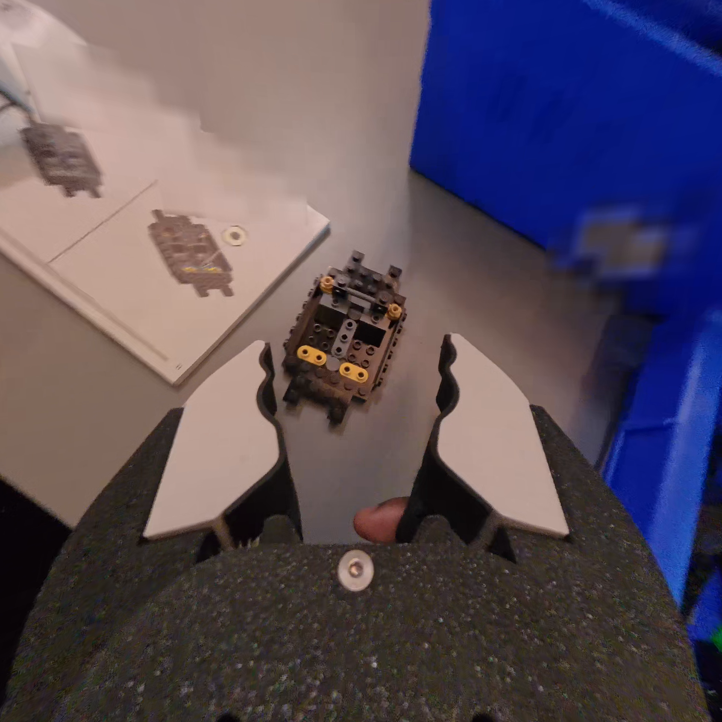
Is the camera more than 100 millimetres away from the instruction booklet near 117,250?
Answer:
Yes.
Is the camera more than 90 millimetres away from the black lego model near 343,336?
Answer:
Yes.
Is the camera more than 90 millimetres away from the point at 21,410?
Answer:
Yes.
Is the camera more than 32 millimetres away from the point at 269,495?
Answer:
Yes.
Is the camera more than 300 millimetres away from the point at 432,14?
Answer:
No.
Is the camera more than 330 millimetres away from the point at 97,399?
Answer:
No.
